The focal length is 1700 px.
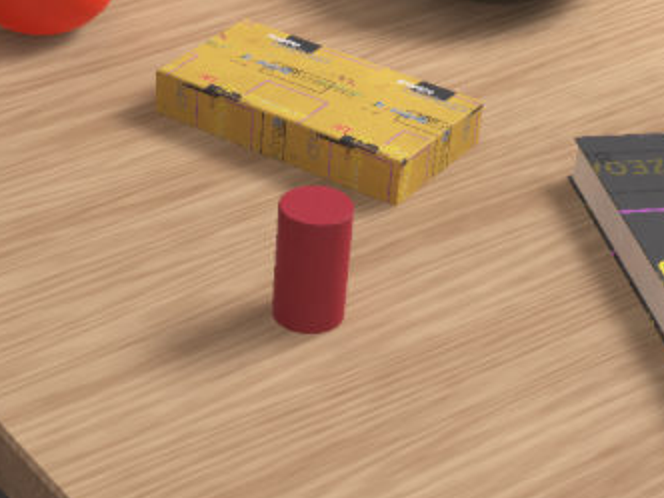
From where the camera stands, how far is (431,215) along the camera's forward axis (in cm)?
70.4

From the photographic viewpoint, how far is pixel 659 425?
1.966 feet

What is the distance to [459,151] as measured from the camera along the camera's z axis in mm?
740

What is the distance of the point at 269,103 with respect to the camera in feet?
2.395

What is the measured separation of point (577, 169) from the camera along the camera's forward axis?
72.9 centimetres

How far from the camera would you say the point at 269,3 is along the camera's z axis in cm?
86.2
